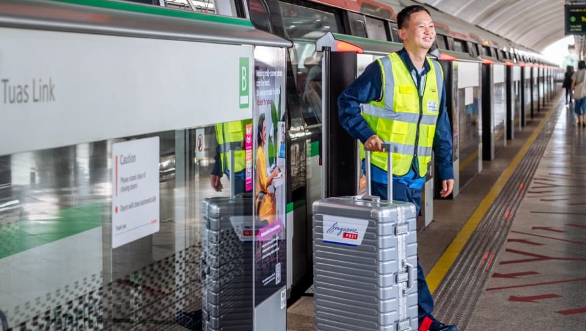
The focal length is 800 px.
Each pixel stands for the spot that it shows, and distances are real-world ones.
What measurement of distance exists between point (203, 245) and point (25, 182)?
3.10 feet

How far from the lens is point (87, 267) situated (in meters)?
2.65

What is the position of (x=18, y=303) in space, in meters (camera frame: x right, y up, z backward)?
(-0.83, -0.42, -2.42)

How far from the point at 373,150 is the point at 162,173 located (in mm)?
1803

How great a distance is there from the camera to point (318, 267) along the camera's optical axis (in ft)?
14.4

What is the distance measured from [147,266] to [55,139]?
913 mm

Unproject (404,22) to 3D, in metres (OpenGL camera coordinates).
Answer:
(0.64, 0.83, -4.61)

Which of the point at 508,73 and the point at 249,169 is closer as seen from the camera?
the point at 249,169

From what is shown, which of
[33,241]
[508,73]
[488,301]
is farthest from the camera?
[508,73]

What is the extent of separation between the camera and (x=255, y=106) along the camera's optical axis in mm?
3312

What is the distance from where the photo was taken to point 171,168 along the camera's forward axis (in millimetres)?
2862

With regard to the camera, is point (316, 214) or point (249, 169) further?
point (316, 214)

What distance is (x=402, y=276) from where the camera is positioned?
4.24 meters

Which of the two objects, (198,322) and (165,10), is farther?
(198,322)

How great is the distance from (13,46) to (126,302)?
1172mm

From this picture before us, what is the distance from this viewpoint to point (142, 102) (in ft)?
8.05

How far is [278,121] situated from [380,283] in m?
1.10

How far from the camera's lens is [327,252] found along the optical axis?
4.35 m

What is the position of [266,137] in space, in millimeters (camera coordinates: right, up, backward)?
(-117, 120, -3474)

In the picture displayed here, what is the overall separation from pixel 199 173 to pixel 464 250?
4424 mm

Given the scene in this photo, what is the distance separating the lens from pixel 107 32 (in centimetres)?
223

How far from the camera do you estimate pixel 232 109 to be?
10.1 feet

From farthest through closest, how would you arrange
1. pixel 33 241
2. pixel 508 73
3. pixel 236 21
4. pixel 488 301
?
pixel 508 73
pixel 488 301
pixel 236 21
pixel 33 241
